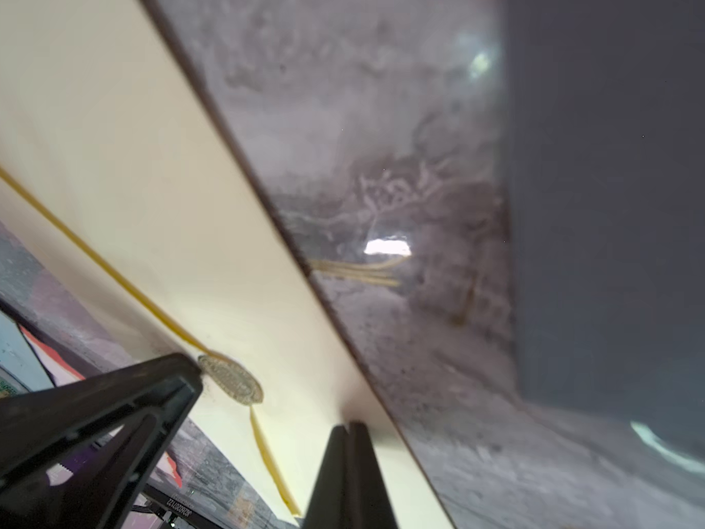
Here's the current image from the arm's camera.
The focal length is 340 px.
Tell me the distance between the camera and the point at (377, 408).
A. 18.3 centimetres B. 8.7 centimetres
Answer:
B. 8.7 centimetres
Depth-wise, the point at (274, 151) or the point at (118, 181): which comes first?
A. the point at (274, 151) B. the point at (118, 181)
Answer:
A. the point at (274, 151)
What is the depth value of the point at (187, 154)?
A. 6.1 centimetres B. 11.8 centimetres
Answer:
A. 6.1 centimetres
Is the point at (512, 392) farther from the camera than the point at (684, 83), or is it the other way around?
A. the point at (684, 83) B. the point at (512, 392)
Answer:
B. the point at (512, 392)
Find the depth of the point at (33, 8).
A. 5.5 centimetres B. 2.8 centimetres C. 1.4 centimetres D. 10.9 centimetres
Answer:
A. 5.5 centimetres
need distance the point at (187, 154) to the point at (274, 151)
A. 1.9 centimetres B. 3.2 centimetres
Answer:
A. 1.9 centimetres
Estimate the distance that separates the point at (33, 8) and the point at (512, 392).
A. 49.2 centimetres B. 10.4 centimetres C. 4.8 centimetres D. 22.6 centimetres
Answer:
B. 10.4 centimetres
